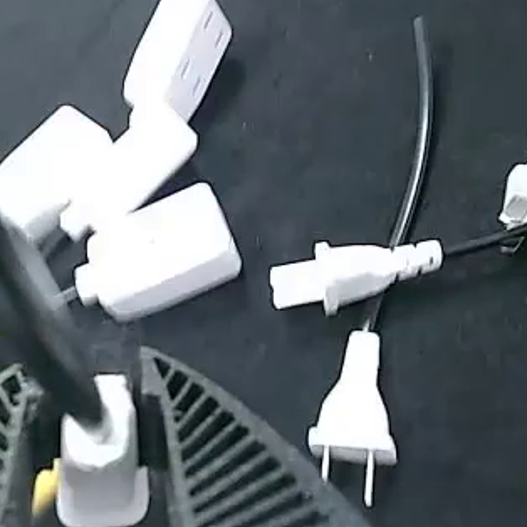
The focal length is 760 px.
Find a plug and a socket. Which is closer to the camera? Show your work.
Plug: at (98, 470), depth ≈ 11.6 cm
Socket: at (156, 254), depth ≈ 25.9 cm
Compare the depths: 11.6 < 25.9
Closer to the camera: plug
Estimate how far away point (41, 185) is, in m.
0.29
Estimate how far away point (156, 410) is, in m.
0.12
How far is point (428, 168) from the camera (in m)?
0.26
